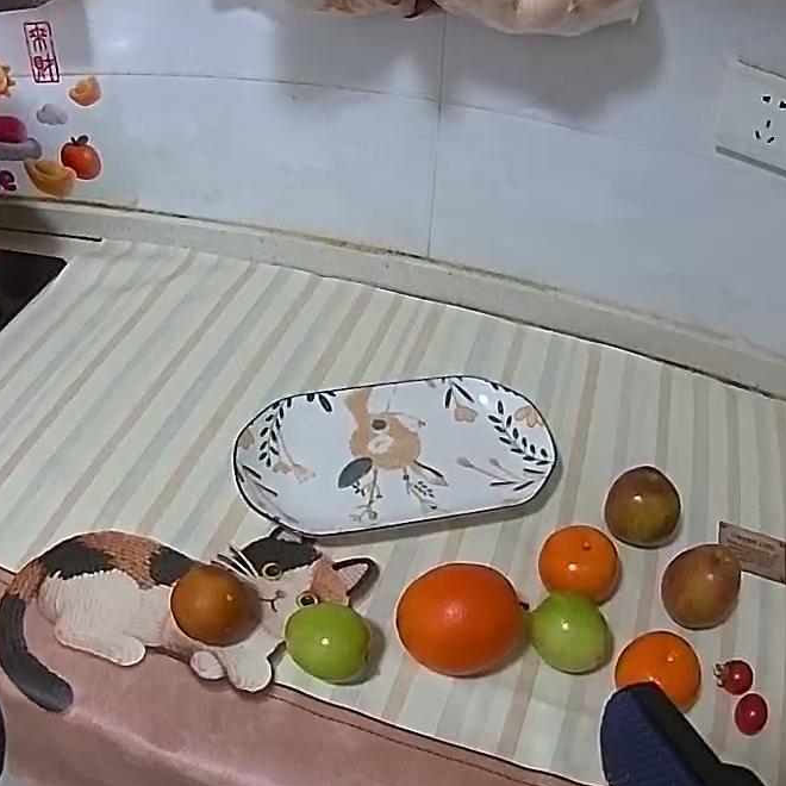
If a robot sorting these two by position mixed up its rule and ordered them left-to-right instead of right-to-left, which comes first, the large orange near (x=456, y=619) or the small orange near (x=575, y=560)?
the large orange

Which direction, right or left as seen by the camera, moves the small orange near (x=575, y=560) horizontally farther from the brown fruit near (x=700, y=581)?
left

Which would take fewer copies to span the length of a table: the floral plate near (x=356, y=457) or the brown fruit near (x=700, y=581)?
the floral plate

